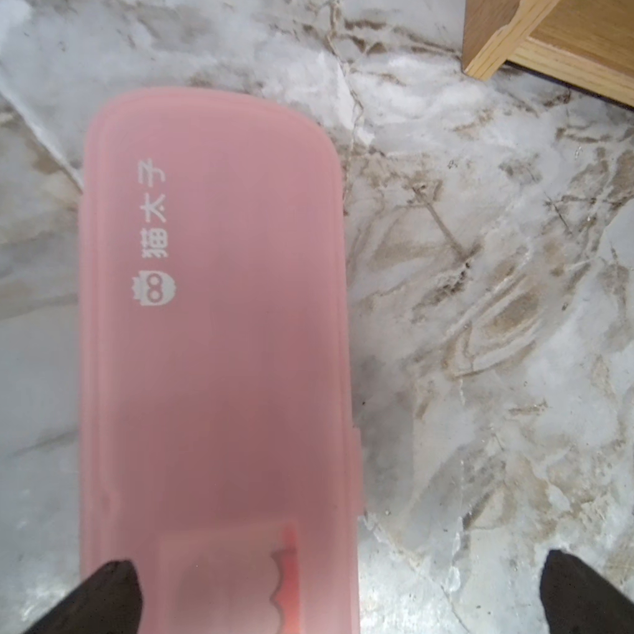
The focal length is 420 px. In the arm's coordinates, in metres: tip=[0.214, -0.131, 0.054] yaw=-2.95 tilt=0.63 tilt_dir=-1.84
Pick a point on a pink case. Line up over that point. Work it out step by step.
Pink case: pixel (221, 441)
Going straight down, the gripper lands at: (310, 533)
Error right in the image ≈ -0.026 m
Error up in the image ≈ 0.027 m
Image right, in the arm's axes = (cos(yaw), sin(yaw)) = (cos(-2.95), sin(-2.95)) = (-0.982, -0.190)
Image up, in the arm's axes = (-sin(yaw), cos(yaw)) = (0.190, -0.982)
Move = error right × image right + error up × image up = -0.026 × (-0.982, -0.190) + 0.027 × (0.190, -0.982) = (0.031, -0.022) m
Goal = tip + move = (0.214, -0.131) + (0.031, -0.022) = (0.245, -0.153) m
Length of the move = √(0.031² + (-0.022)²) = 0.038 m
Lined up already (within 0.02 m)? 0.038 ≥ 0.02, so no
